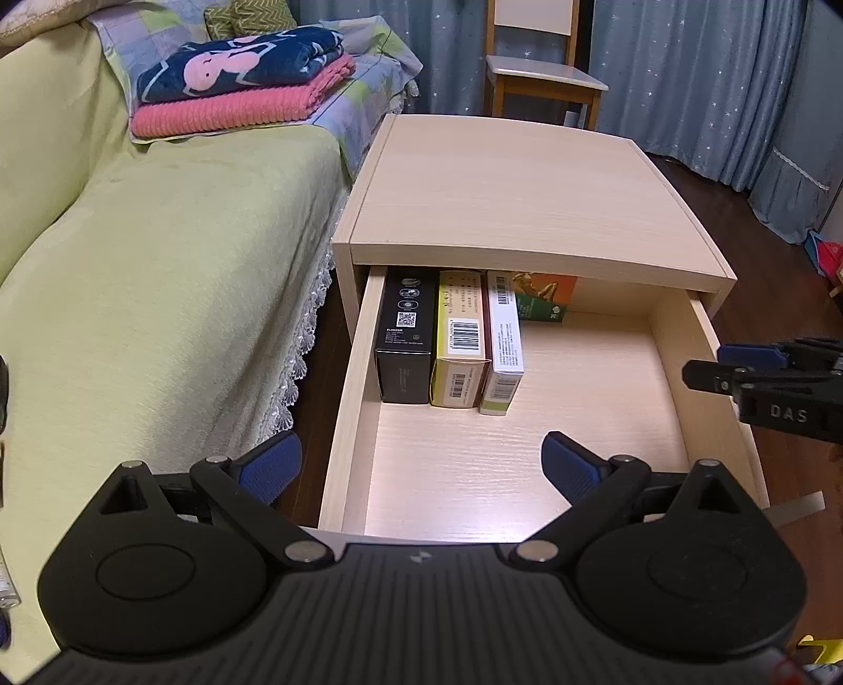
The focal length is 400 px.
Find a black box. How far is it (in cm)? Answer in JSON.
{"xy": [405, 345], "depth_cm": 31.3}
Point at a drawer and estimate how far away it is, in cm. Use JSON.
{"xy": [411, 472], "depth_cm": 32.7}
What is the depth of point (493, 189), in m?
0.377
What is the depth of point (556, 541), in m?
0.063
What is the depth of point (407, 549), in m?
0.061
